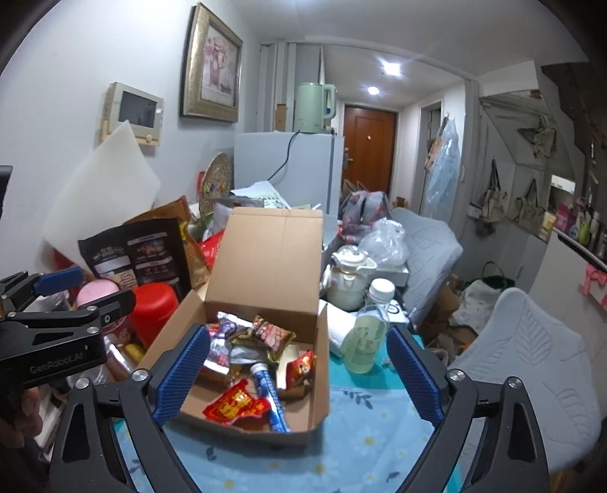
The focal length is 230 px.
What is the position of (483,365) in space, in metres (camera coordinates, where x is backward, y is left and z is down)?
(-0.355, -0.411, 0.237)

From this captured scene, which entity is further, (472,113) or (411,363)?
(472,113)

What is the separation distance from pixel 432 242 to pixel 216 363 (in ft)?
2.32

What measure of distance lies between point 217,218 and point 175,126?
385mm

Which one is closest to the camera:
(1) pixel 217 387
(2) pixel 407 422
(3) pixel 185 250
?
(2) pixel 407 422

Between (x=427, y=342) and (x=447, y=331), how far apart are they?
19.9 cm

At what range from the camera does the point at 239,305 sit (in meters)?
0.44

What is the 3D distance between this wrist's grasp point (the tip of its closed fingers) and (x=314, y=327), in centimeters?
33.2

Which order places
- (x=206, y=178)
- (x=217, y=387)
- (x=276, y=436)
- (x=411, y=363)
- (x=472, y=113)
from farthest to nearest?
(x=472, y=113) > (x=206, y=178) > (x=217, y=387) > (x=276, y=436) > (x=411, y=363)

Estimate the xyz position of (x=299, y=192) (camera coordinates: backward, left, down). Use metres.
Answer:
(-1.041, -0.003, -0.305)

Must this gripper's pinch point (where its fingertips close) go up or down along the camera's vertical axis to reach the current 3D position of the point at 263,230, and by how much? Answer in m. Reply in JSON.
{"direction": "up", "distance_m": 0.102}

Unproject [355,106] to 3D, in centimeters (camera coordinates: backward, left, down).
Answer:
(-317.2, -93.5, -250.7)

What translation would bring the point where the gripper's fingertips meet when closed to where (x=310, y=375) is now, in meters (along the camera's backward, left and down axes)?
(-0.212, -0.018, 0.150)

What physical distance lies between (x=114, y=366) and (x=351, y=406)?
413 mm

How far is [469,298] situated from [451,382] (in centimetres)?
168.4

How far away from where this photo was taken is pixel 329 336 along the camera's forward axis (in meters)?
0.44

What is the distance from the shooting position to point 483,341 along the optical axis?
0.39 meters

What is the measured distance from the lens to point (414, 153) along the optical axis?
2.65 metres

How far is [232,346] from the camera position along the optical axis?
0.38 meters

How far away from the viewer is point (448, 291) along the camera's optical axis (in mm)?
1156

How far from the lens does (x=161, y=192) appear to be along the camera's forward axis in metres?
0.65

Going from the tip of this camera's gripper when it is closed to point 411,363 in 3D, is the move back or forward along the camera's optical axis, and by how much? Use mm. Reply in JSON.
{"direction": "back", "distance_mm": 42}

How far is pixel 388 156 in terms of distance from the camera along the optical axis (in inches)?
135.04

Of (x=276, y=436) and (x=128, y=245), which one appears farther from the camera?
(x=128, y=245)

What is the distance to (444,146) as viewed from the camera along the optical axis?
1662mm

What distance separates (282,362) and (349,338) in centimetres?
12.9

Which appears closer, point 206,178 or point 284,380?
point 284,380
